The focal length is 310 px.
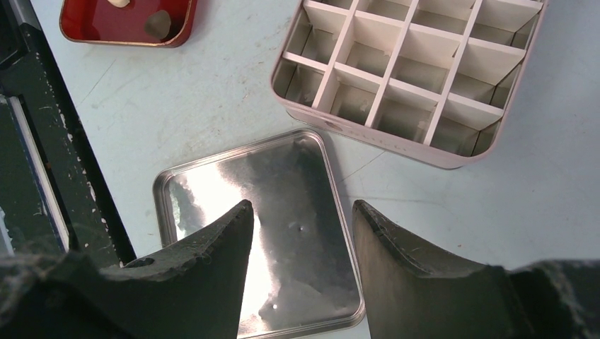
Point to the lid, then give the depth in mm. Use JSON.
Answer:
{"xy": [206, 191], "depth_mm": 316}

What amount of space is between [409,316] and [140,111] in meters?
0.36

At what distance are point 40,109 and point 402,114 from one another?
42.4 centimetres

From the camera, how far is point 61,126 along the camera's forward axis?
361mm

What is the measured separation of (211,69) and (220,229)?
273 millimetres

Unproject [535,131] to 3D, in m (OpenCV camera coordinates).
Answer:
(0.203, -0.033, 0.262)

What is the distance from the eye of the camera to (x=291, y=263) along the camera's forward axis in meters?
0.29

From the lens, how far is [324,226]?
28.8 cm

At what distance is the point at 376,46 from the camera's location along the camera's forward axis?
289 mm

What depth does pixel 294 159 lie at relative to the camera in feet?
0.99

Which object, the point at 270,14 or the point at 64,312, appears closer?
the point at 64,312

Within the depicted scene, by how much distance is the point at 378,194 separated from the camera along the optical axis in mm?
282

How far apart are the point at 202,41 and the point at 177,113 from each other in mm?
85

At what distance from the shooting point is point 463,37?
0.24m

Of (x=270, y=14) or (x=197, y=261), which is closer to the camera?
(x=197, y=261)

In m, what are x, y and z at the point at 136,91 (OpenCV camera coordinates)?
(-0.191, -0.090, 0.348)

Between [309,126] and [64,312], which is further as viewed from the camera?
[309,126]

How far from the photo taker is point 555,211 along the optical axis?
0.828 ft
